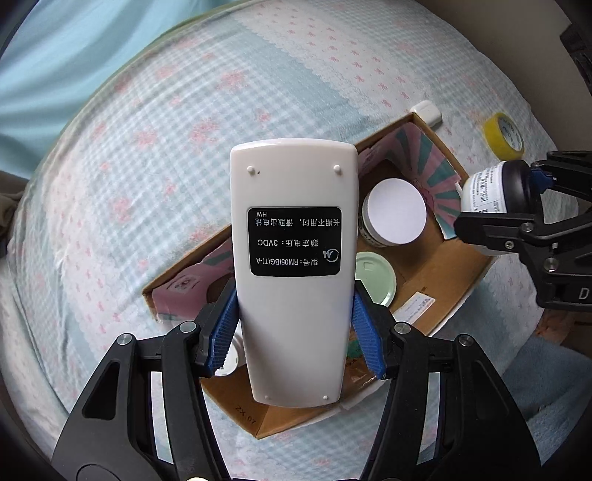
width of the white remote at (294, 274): 0.054m
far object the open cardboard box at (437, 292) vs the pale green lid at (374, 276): The pale green lid
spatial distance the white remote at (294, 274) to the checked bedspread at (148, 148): 0.329m
